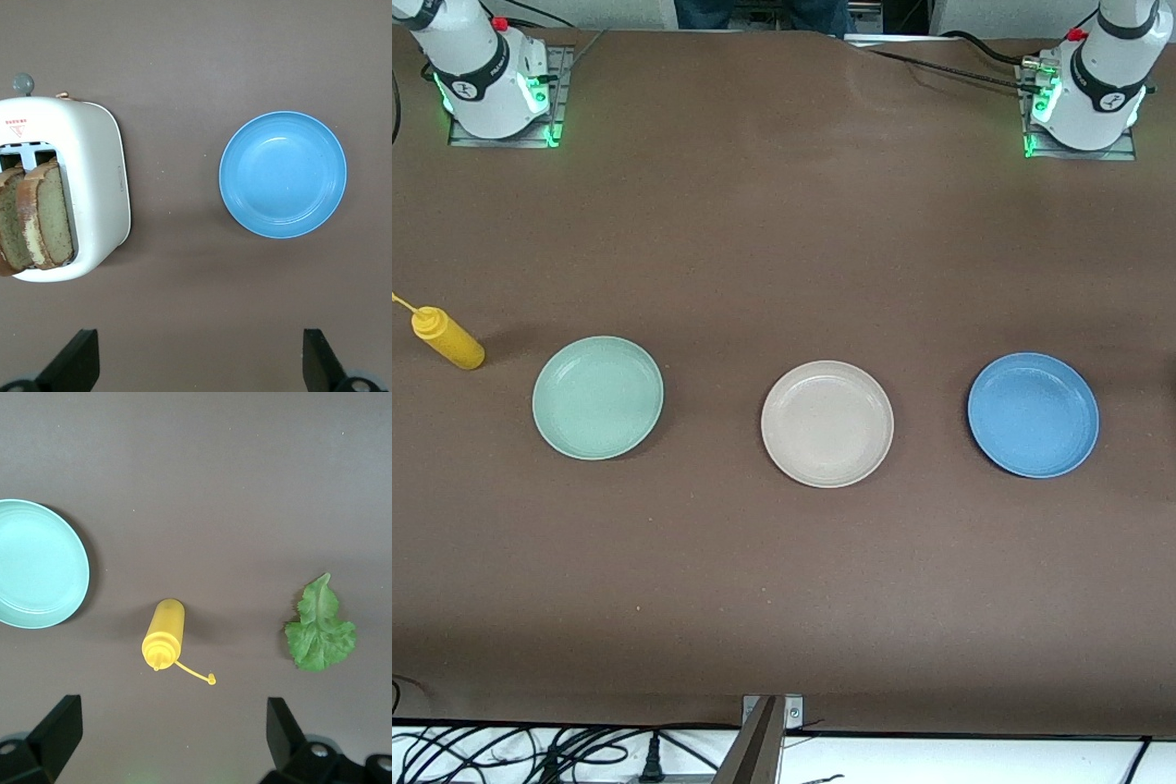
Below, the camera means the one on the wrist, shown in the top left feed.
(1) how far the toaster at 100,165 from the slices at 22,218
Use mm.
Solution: 131
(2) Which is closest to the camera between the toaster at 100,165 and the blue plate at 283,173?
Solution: toaster
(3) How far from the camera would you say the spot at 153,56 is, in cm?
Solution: 54
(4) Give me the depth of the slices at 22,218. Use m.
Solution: 0.35
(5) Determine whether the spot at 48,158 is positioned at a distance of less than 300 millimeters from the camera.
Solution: Nope
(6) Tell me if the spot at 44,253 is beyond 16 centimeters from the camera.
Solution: Yep
